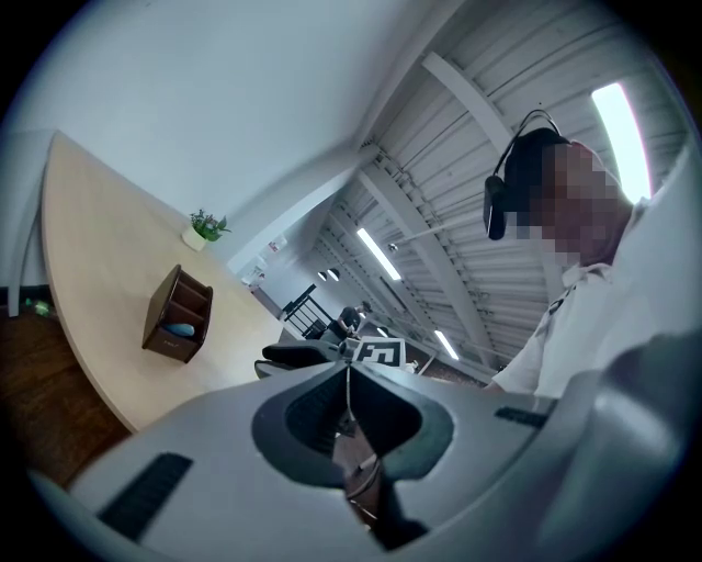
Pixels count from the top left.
### Which of pixel (295, 255) and pixel (445, 239) is the camera farther from?
1. pixel (295, 255)
2. pixel (445, 239)
1

### Check whether pixel (440, 232) lies at a greater depth than pixel (280, 262).
1. Yes
2. No
2

### Estimate, in the real 3D scene, the distance from pixel (217, 164) to pixel (295, 255).
1. 16.4 meters
2. 7.6 meters
3. 3.5 meters
3

### closest to cam between pixel (255, 349) and pixel (451, 205)?
1. pixel (255, 349)
2. pixel (451, 205)
1

